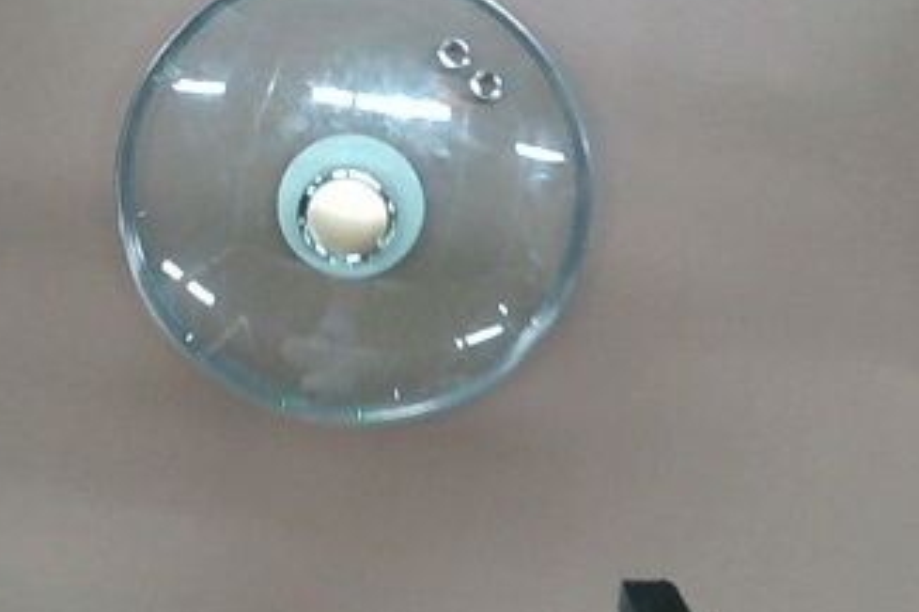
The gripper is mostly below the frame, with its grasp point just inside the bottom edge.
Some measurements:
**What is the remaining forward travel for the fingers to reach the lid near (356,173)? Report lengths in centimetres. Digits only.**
34.9

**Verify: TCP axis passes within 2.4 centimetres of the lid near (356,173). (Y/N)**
N.

